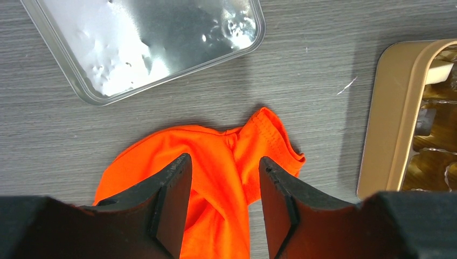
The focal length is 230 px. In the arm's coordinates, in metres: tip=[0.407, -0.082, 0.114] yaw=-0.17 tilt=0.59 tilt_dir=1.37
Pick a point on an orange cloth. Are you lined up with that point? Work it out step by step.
Orange cloth: pixel (227, 152)
Spot straight below the gripper: (223, 122)
Gap right in the picture ≈ 0.003 m
Gap up in the picture ≈ -0.026 m
Picture right, in the arm's axes = (cos(yaw), sin(yaw)) = (cos(-0.17), sin(-0.17)) = (0.986, -0.169)
Picture up, in the arm's axes = (-sin(yaw), cos(yaw)) = (0.169, 0.986)
Move = gap right × picture right + gap up × picture up = 0.003 × (0.986, -0.169) + (-0.026) × (0.169, 0.986) = (-0.001, -0.026) m
Goal = tip + move = (0.407, -0.082) + (-0.001, -0.026) = (0.406, -0.108) m
Length of the move = √((-0.001)² + (-0.026)²) = 0.026 m
Lined up (within 0.02 m)? 0.026 ≥ 0.02, so no
